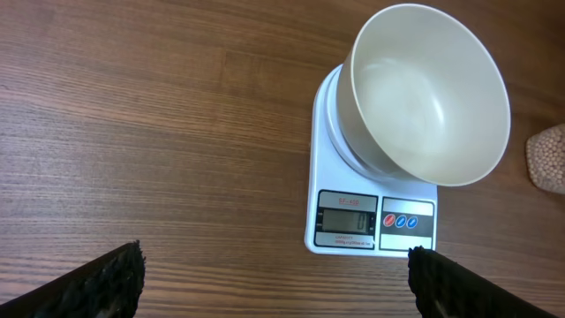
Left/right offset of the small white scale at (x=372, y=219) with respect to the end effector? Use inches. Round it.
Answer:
4 in right, roughly.
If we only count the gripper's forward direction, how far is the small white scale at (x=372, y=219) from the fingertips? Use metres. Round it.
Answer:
About 0.17 m along the axis.
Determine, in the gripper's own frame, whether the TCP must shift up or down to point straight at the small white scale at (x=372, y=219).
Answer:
Move the gripper down.
